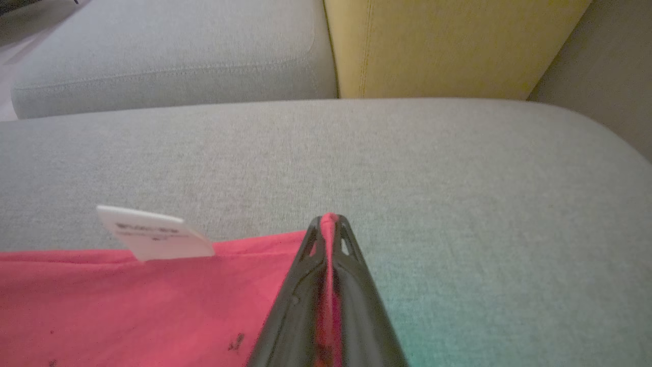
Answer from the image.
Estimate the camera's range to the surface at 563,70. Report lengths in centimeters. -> Estimated at 34.8 cm.
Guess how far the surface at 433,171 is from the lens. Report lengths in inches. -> The depth is 7.7 in.
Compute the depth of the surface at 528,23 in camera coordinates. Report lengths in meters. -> Close to 0.295 m.
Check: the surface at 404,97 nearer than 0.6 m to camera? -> Yes
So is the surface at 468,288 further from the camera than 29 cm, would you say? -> No
